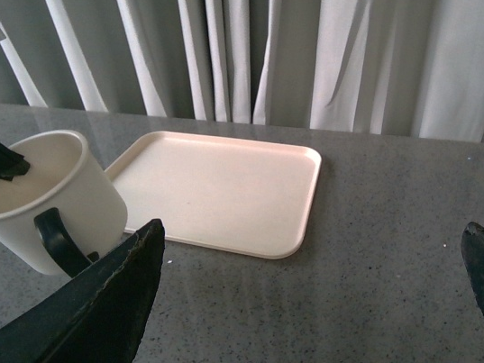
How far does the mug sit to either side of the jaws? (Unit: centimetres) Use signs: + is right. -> -16
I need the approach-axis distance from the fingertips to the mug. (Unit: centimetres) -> 11
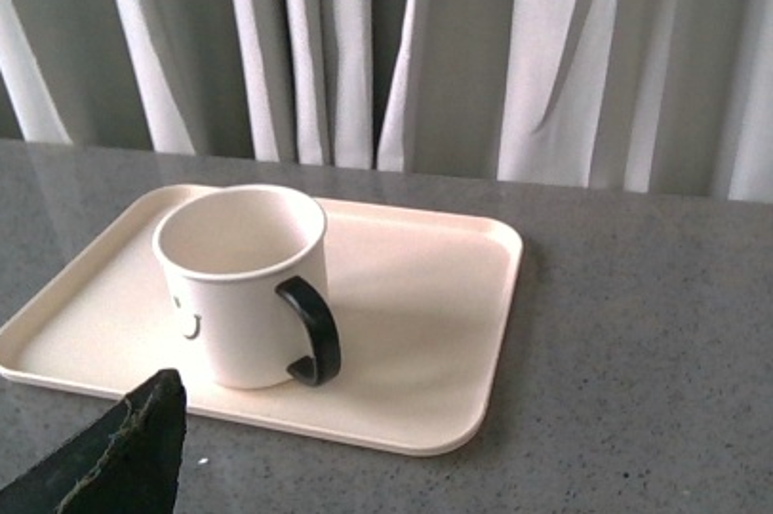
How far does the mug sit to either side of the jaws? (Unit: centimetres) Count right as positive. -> -13
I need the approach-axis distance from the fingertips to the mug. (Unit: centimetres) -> 32
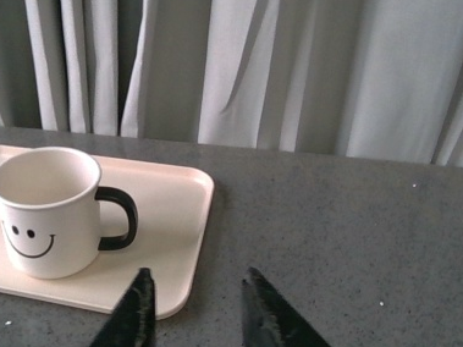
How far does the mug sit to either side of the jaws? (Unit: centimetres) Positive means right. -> -12
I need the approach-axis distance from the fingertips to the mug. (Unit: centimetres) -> 32
